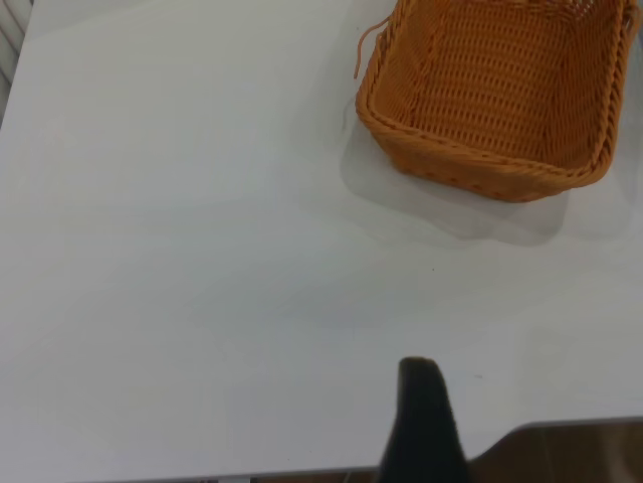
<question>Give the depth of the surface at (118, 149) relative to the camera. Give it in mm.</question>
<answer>588</answer>
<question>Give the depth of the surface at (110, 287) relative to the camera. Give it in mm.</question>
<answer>522</answer>
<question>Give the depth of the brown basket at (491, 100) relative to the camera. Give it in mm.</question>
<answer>601</answer>
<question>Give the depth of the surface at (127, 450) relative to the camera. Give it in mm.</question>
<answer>460</answer>
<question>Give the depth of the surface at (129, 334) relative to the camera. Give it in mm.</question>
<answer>502</answer>
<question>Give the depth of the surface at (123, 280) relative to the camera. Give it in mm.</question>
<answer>525</answer>
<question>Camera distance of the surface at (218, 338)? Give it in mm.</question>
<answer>500</answer>
